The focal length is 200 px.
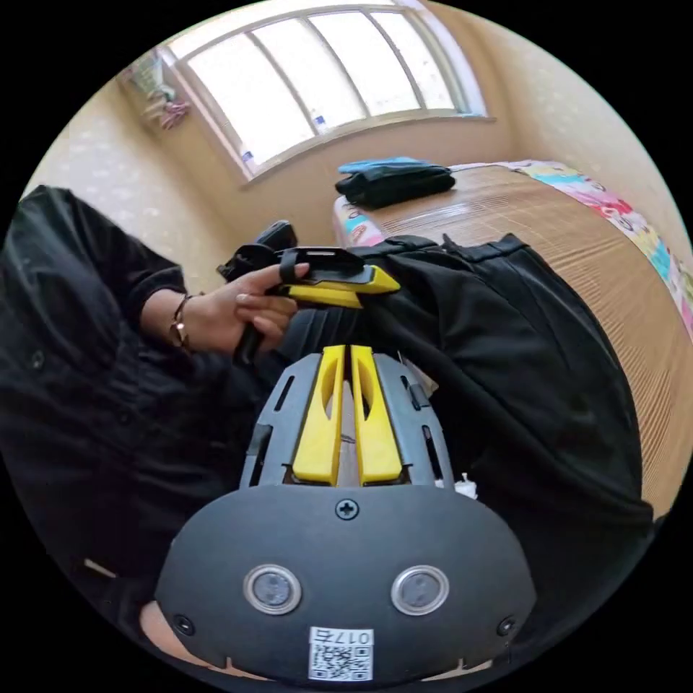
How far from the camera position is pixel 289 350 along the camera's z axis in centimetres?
37.3

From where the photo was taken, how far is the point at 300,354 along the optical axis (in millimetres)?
371

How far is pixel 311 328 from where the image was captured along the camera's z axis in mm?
389
